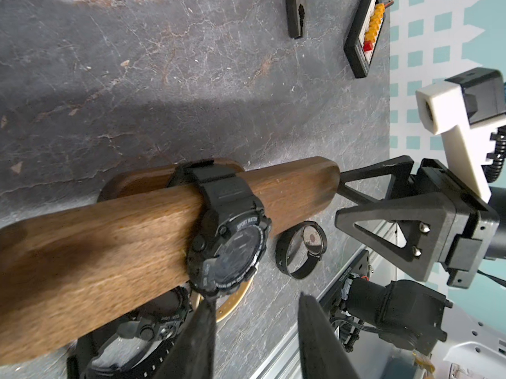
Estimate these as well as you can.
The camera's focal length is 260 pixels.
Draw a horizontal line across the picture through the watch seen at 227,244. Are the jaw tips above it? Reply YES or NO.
NO.
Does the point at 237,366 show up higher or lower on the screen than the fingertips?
The point at 237,366 is lower in the image.
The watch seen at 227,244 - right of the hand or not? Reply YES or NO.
NO.
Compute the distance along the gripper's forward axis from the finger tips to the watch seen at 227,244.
The watch seen at 227,244 is 3.7 cm ahead.
